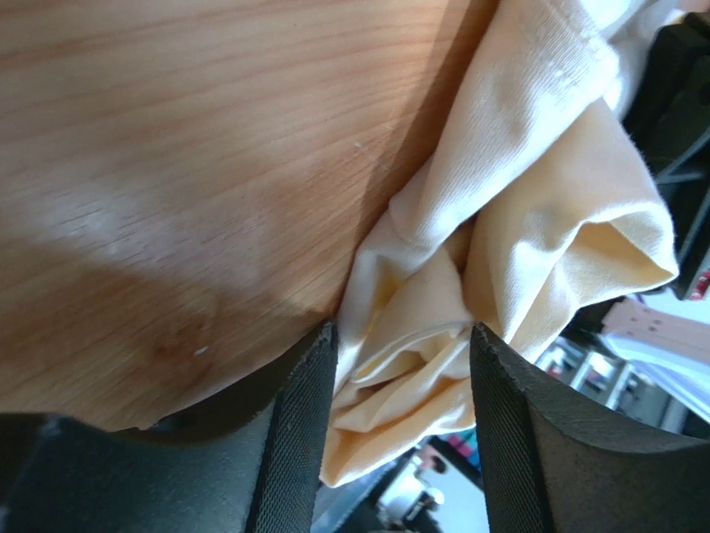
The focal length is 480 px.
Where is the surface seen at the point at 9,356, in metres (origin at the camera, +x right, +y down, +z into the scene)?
(-0.044, 0.011, 0.065)

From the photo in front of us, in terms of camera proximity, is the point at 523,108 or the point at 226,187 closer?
the point at 226,187

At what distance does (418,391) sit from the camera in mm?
154

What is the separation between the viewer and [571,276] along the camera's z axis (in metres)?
0.143

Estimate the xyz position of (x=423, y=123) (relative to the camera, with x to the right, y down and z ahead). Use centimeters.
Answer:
(1.7, -3.4, 11.4)

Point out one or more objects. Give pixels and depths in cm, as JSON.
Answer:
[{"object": "cream shirt", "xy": [546, 222], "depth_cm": 11.7}]

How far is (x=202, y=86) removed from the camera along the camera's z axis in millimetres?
61

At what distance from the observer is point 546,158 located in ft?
0.379

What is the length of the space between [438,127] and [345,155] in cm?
3.6

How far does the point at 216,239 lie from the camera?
0.270 ft

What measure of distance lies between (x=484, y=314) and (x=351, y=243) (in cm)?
4.5

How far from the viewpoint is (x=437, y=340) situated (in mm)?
143

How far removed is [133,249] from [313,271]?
0.054m

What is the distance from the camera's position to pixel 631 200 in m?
0.110

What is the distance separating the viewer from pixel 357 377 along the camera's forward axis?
151 mm

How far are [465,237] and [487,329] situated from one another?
2.7 centimetres

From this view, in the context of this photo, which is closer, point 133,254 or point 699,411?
point 133,254

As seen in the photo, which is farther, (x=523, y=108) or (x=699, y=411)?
(x=699, y=411)
